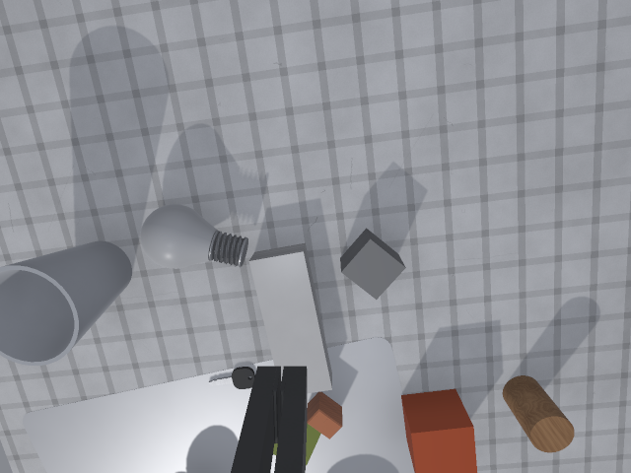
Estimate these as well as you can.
**Compare the depth of the bulb at (187, 239) and the spot at (492, 462). Which is farther?**
the spot at (492, 462)

**Determine whether the cup at (47, 310) is located at a distance greater than 600 mm from the camera. Answer yes or no.**
no

**Give me the range from the camera to the key at (237, 378).**
393 mm

